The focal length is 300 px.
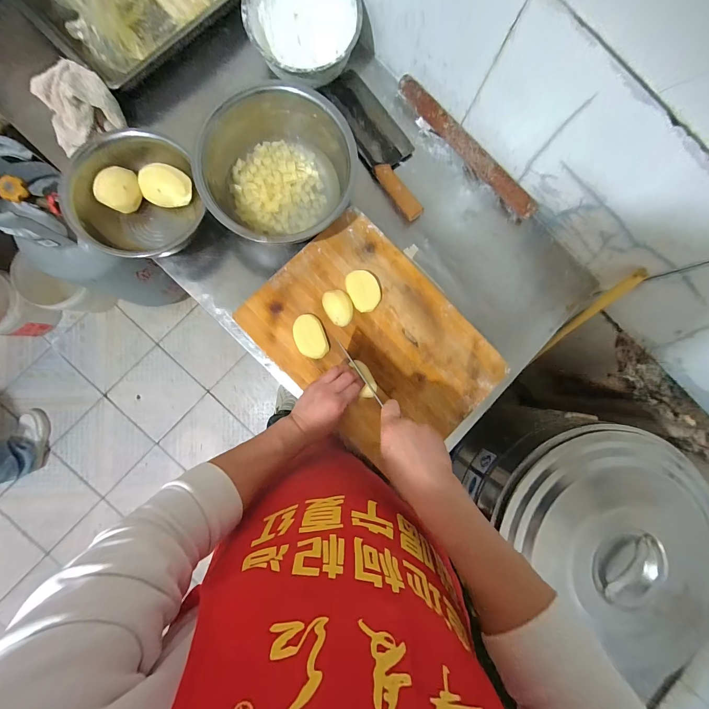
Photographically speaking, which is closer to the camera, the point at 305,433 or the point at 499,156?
the point at 305,433

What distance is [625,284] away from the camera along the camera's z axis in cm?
54.7

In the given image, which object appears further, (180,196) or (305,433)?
(180,196)

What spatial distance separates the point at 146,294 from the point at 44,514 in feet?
3.741

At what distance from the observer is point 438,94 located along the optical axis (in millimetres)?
573

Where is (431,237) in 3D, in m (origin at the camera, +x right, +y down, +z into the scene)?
(0.152, -0.232, 0.597)

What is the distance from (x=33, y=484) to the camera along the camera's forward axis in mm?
1262

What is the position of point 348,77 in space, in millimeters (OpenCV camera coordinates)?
(-12, -555, 606)

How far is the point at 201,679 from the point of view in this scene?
0.556ft

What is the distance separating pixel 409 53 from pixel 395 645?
2.724ft

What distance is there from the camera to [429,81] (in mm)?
566

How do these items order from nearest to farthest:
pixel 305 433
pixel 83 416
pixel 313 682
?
1. pixel 313 682
2. pixel 305 433
3. pixel 83 416

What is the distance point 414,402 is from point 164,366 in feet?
3.948

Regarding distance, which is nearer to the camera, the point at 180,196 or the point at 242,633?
the point at 242,633

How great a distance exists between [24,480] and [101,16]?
1588 mm

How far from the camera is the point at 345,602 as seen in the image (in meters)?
0.239

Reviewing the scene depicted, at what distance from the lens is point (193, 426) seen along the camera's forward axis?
50.98 inches

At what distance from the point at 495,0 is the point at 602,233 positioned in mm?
391

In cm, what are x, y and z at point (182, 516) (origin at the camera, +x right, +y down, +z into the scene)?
(-17.9, 16.8, 31.4)

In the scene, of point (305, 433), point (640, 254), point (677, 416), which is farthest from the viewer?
point (677, 416)

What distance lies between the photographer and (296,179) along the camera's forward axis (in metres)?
0.580

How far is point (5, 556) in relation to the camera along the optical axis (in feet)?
4.217

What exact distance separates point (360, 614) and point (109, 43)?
925mm
